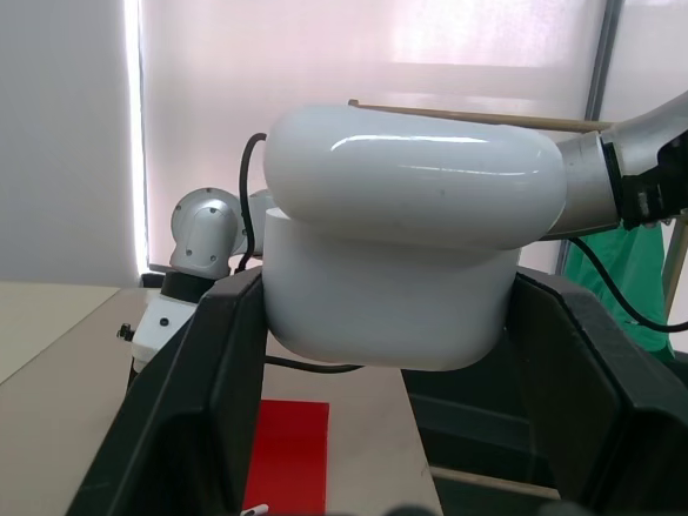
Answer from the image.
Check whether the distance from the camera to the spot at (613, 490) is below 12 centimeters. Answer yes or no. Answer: yes
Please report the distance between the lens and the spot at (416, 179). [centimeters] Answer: That's 7.3 centimeters.
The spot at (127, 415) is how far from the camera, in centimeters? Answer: The camera is 6.4 centimeters from the spot at (127, 415).
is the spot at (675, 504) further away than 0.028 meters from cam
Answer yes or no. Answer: yes
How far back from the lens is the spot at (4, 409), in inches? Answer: That's 15.1 inches.
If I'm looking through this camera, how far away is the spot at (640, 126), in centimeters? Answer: I'd estimate 29.4 centimeters.
